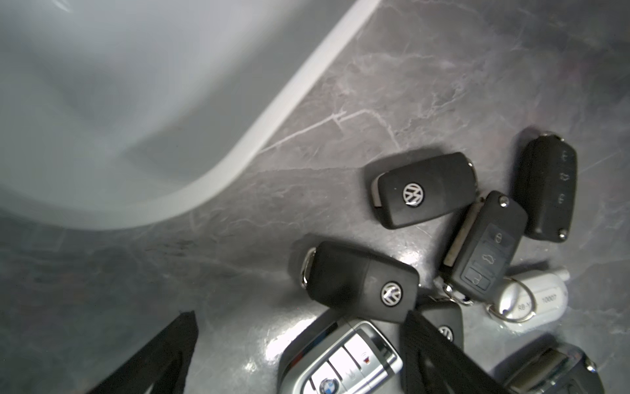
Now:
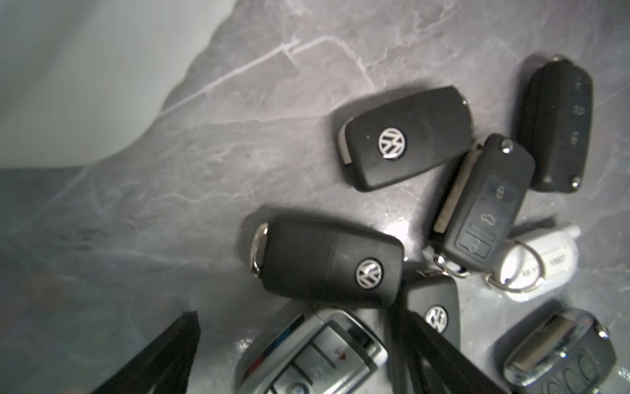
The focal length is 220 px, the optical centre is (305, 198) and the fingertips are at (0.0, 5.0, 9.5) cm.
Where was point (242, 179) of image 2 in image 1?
[296, 211]
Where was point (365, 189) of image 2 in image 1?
[391, 227]
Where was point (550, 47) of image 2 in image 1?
[543, 122]
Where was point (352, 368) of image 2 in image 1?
[373, 370]
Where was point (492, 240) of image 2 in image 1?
[491, 276]
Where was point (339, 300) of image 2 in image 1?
[366, 313]
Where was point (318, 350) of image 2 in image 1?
[347, 352]
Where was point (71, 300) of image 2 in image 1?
[166, 292]
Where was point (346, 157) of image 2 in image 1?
[377, 201]
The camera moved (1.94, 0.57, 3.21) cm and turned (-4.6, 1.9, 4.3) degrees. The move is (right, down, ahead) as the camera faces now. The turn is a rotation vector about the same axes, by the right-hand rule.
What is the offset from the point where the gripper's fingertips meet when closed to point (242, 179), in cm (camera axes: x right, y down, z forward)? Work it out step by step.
Match in image 1: (296, 211)
Lens distortion: small
With the camera's turn undone = (296, 211) rotated by (4.6, -1.9, -4.3) degrees = (289, 194)
Shift in x = 289 - 242 = 47 px
Pixels from centre = 289 - 305 = -16 px
Depth = (focal length * move right - pixels from centre * move ahead) / shift = (220 * 1.94 - (-16) * 3.21) / 47 = (426.8 - (-51.36)) / 47 = 478.16 / 47 = 10.2 cm
Right of the camera = (x - centre x) * depth / focal length = (242 - 305) * 10.2 / 220 = -2.9 cm
Down from the camera = (y - centre y) * depth / focal length = (179 - 198) * 10.2 / 220 = -0.9 cm
Offset = (right, down, depth) - fingertips = (-2.9, -0.9, 10.2) - (0.0, 5.0, 9.5) = (-2.9, -5.9, 0.7) cm
Between the fingers? no
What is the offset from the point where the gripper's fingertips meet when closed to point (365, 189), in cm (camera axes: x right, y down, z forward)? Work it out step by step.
Match in image 1: (391, 227)
Lens distortion: small
With the camera's turn undone = (391, 227) rotated by (4.6, -1.9, -4.3) degrees = (383, 203)
Shift in x = 383 - 365 = 18 px
Pixels from centre = 383 - 305 = 78 px
Depth = (focal length * move right - pixels from centre * move ahead) / shift = (220 * 1.94 - 78 * 3.21) / 18 = (426.8 - 250.38) / 18 = 176.42 / 18 = 9.8 cm
Right of the camera = (x - centre x) * depth / focal length = (365 - 305) * 9.8 / 220 = 2.7 cm
Down from the camera = (y - centre y) * depth / focal length = (189 - 198) * 9.8 / 220 = -0.4 cm
Offset = (right, down, depth) - fingertips = (2.7, -0.4, 9.8) - (0.0, 5.0, 9.5) = (2.7, -5.4, 0.3) cm
Between the fingers? no
